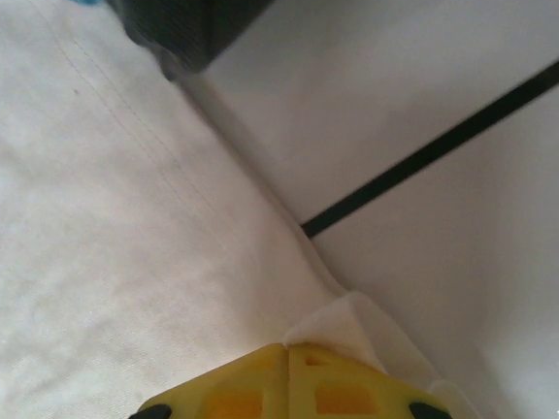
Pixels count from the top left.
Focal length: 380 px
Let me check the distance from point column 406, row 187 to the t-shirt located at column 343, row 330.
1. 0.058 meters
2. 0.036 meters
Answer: 2
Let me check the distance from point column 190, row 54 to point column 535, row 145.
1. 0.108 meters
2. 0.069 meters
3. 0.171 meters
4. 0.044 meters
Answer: 2
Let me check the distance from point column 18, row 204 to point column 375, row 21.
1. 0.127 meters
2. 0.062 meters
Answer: 1
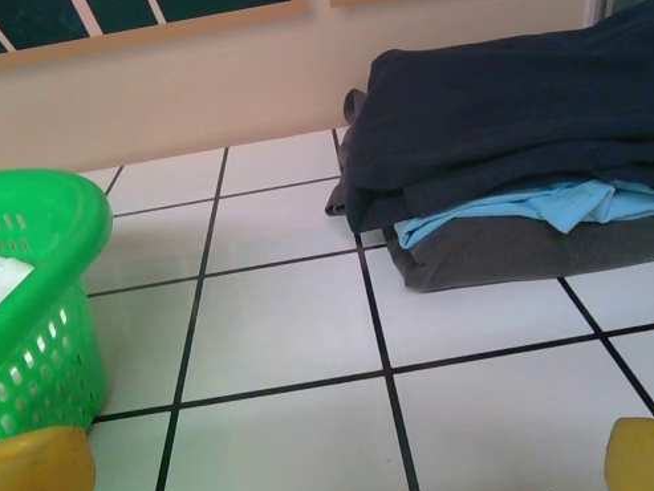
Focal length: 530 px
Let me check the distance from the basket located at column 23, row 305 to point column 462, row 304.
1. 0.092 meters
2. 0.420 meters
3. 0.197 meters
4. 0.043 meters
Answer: 3
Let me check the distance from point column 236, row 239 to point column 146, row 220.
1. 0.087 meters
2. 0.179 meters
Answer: 1
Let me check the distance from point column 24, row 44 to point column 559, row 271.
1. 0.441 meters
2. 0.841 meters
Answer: 1
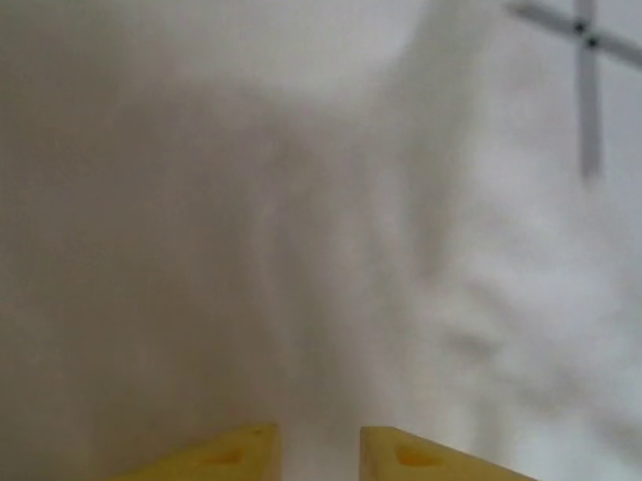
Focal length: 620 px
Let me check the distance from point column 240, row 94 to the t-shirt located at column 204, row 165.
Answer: 0.017 meters
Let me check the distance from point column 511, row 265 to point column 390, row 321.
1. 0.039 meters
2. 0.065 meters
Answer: 1
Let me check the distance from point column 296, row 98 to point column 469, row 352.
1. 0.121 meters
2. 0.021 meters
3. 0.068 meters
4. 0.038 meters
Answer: 3
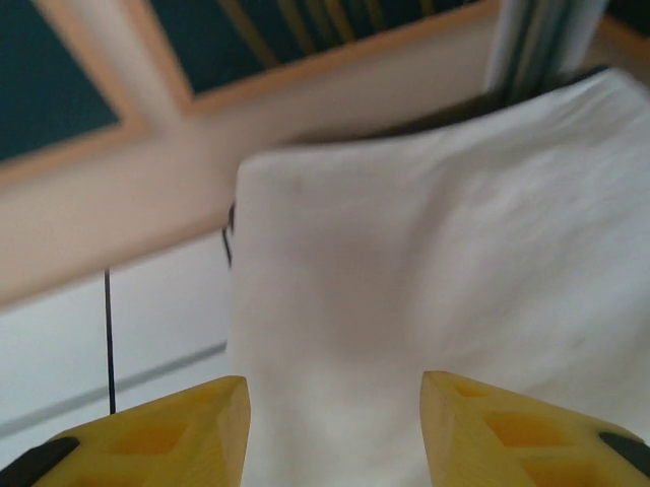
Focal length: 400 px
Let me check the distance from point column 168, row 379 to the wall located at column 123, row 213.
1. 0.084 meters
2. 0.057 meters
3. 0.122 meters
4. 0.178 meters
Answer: 3
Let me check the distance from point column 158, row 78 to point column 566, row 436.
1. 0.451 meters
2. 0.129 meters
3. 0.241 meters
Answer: 3
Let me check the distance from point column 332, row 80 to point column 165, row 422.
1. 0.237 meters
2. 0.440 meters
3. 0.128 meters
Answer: 1
